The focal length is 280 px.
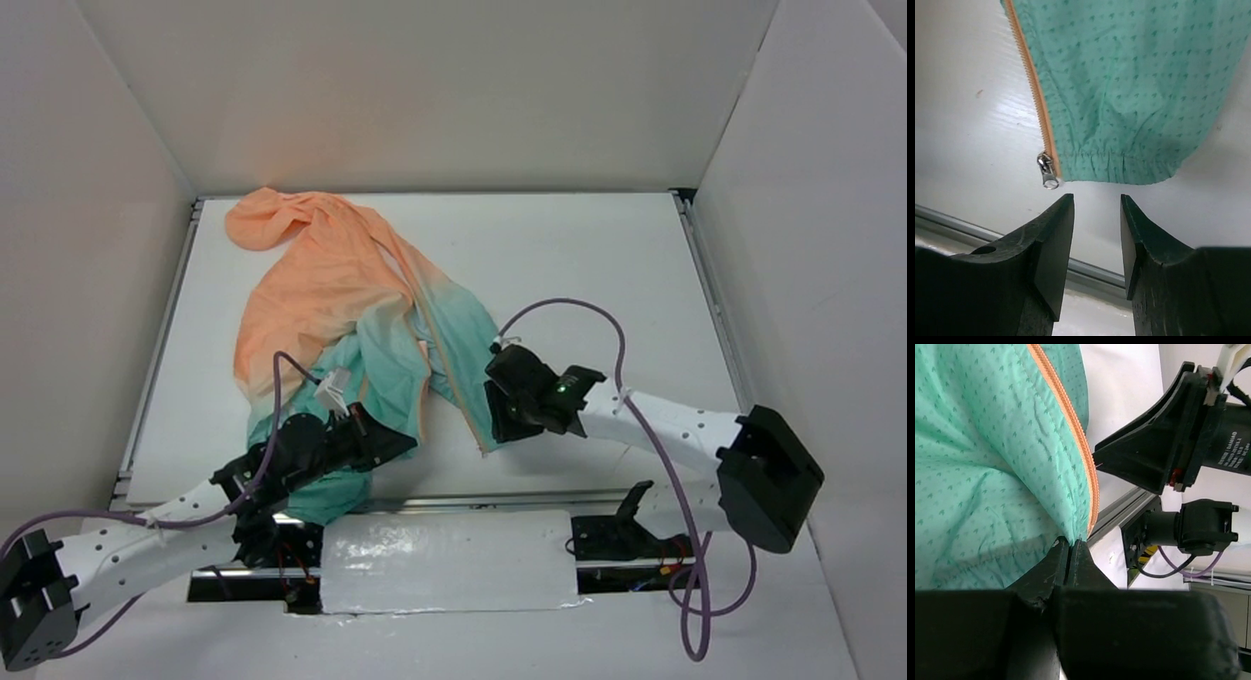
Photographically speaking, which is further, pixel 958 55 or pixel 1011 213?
pixel 1011 213

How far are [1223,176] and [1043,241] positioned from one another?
12.7 cm

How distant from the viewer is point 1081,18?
126 mm

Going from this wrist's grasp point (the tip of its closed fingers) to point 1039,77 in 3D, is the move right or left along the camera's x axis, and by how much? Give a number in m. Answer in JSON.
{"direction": "left", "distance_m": 0.030}

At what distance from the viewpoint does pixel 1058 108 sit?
0.505ft

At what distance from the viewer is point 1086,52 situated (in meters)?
0.134

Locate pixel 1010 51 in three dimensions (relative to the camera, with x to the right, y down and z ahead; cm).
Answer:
(-4.1, -6.7, 16.0)

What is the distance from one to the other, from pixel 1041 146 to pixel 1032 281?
115mm

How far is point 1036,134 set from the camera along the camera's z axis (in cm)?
18.0

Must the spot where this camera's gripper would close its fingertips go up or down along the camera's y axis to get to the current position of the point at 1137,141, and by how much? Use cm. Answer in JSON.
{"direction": "up", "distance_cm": 3.3}

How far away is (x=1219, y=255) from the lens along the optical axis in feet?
0.106

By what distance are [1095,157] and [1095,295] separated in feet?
0.432

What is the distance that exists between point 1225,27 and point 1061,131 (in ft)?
0.320

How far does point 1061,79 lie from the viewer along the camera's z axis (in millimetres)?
142

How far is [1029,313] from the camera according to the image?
7.7 cm

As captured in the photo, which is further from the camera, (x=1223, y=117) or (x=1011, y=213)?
(x=1011, y=213)

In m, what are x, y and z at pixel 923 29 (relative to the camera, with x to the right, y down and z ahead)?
(-0.093, -0.081, 0.166)

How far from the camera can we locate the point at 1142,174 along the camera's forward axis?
6.36 inches

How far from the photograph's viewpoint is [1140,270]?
0.080m

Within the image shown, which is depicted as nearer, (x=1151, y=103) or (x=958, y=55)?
(x=1151, y=103)

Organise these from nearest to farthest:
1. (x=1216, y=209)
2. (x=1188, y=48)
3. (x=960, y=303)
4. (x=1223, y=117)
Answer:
1. (x=960, y=303)
2. (x=1188, y=48)
3. (x=1223, y=117)
4. (x=1216, y=209)

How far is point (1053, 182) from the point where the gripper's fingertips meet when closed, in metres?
0.052

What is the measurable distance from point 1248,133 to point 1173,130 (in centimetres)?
4.8

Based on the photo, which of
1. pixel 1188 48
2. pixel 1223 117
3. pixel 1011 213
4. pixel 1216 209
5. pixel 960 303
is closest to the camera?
pixel 960 303

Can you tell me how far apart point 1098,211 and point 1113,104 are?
0.277ft

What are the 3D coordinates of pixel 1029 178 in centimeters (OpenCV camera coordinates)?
(-3.7, 0.8, 19.7)

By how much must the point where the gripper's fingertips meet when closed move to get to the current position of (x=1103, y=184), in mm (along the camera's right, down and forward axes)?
(7, -7, 37)
